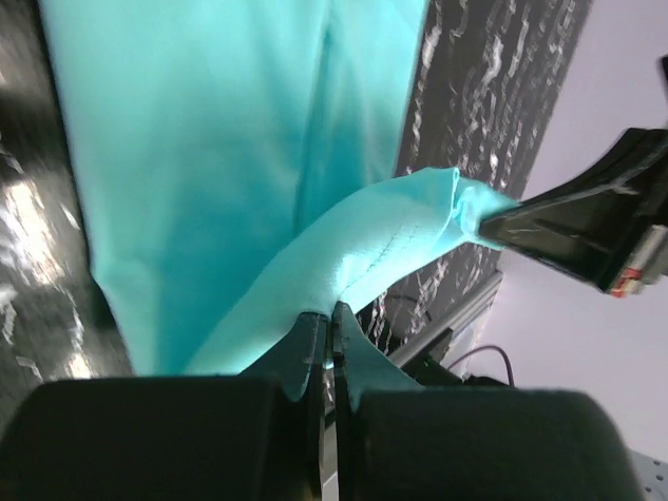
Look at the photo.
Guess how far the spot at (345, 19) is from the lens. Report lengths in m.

0.229m

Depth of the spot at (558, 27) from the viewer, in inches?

19.0in

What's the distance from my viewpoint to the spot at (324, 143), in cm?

25.9cm

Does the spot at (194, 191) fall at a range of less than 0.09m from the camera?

no

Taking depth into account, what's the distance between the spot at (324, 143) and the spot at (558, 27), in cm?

40.4cm

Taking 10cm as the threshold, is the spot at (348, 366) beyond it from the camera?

no

